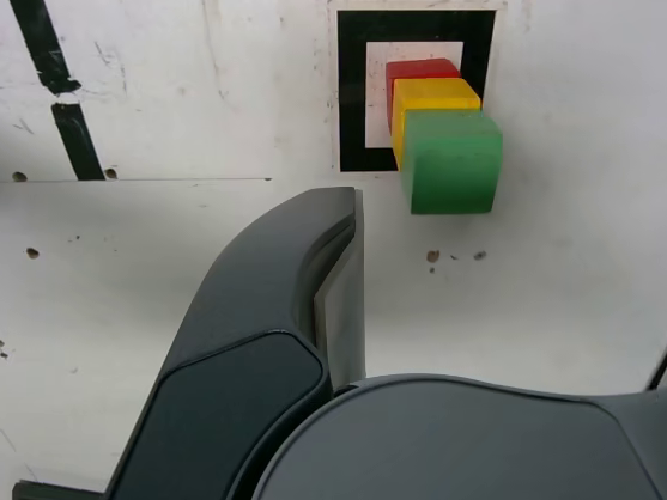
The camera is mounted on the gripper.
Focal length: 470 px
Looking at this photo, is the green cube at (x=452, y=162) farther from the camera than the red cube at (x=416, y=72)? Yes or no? No
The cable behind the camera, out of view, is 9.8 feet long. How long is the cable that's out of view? 9.8 feet.
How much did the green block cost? Can't tell from the photo.
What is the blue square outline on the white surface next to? The outline is black, not blue; it's by the coloured blocks.
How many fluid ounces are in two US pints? 32 fluid ounces.
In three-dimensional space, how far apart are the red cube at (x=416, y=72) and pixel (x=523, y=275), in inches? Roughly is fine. 8 inches
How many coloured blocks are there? Three.
